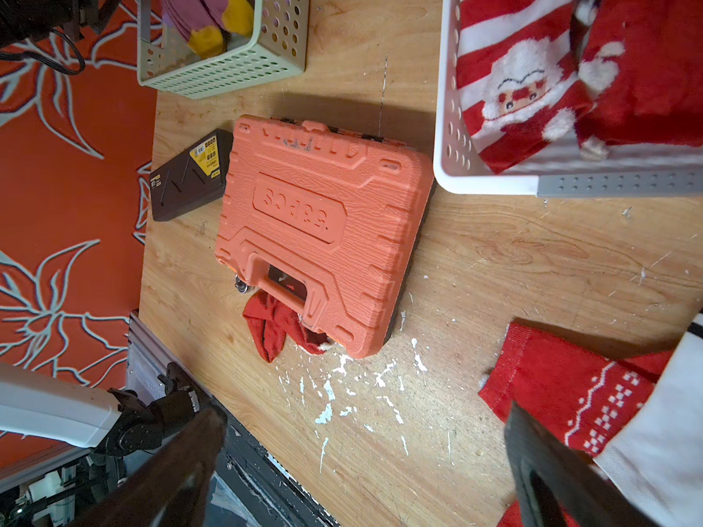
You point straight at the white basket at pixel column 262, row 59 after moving 12 centimeters to the left and 13 centimeters up.
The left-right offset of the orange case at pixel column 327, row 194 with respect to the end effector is 4 centimeters to the left.
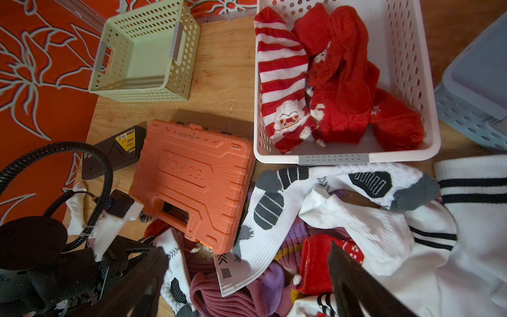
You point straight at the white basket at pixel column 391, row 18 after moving 22 centimeters to the right and 14 centimeters up.
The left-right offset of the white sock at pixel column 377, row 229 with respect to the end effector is 17 centimeters to the right.
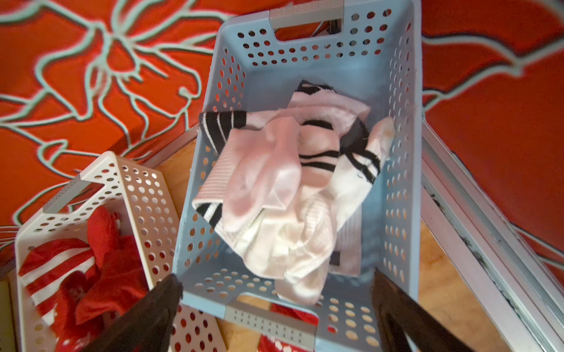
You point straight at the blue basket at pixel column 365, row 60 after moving 11 centimeters to the right and 9 centimeters up.
